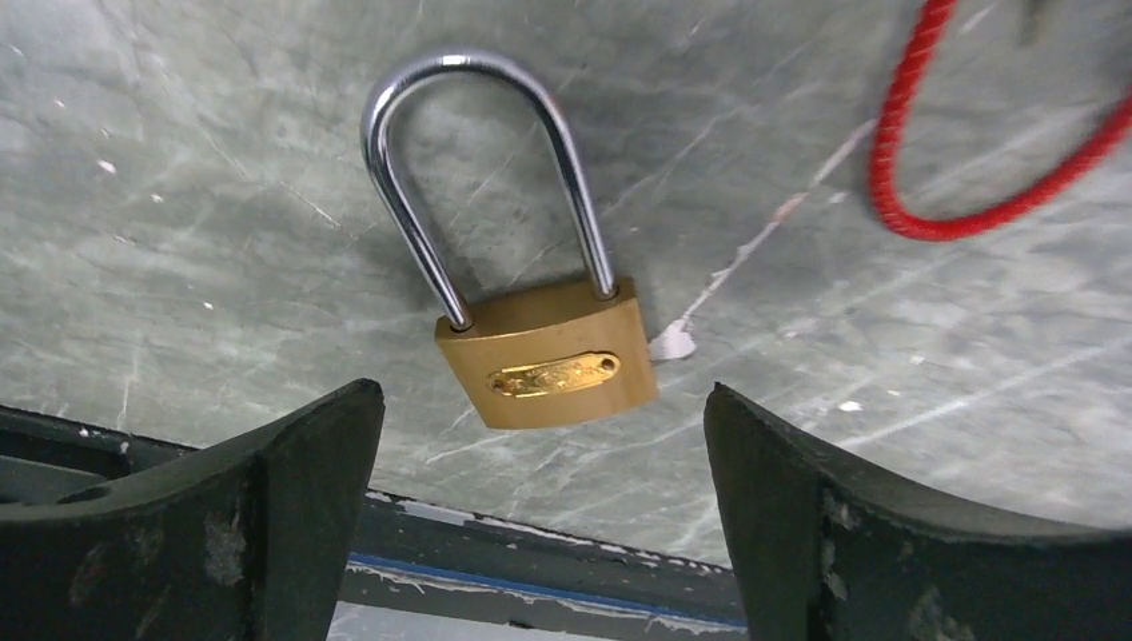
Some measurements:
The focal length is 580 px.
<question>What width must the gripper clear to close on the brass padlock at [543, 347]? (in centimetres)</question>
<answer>I'd put it at 4.7 centimetres.</answer>
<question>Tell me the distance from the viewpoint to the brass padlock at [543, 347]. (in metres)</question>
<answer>0.159 metres or so.</answer>
